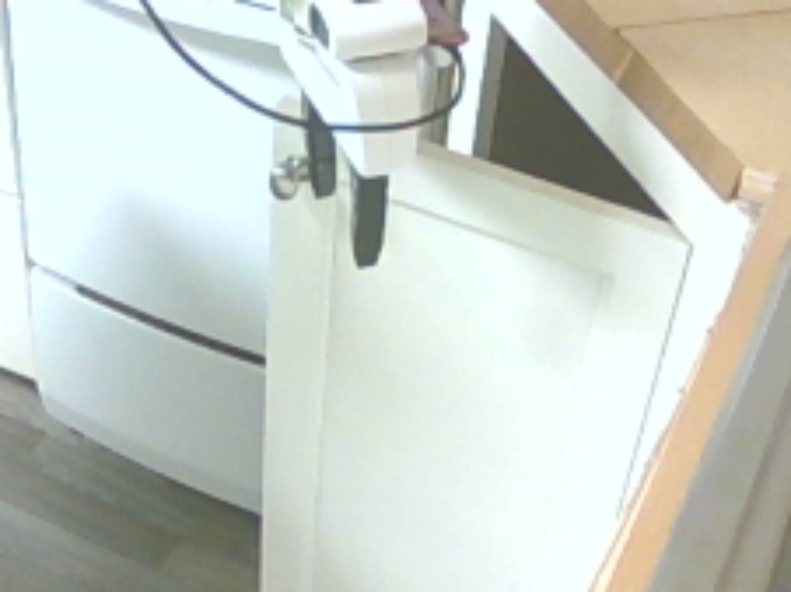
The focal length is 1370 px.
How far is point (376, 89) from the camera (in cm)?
85.5
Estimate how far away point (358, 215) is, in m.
0.952
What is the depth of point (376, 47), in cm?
84.8
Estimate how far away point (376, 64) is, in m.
0.855
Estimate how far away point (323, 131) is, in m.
1.019
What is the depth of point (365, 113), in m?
0.859
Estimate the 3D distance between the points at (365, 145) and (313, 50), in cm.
11.3
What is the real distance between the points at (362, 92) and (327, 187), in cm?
19.9
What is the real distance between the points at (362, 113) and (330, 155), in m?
0.175
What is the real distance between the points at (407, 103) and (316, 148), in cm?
17.1
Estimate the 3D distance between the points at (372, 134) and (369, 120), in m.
0.010
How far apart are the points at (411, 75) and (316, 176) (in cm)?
19.5
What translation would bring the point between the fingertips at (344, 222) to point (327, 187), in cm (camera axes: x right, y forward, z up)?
-1.2, 2.8, 2.7
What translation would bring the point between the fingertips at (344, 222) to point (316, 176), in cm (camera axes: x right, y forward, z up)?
-2.0, 2.0, 3.5
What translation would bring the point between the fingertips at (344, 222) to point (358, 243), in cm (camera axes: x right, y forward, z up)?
0.8, -4.8, -1.6
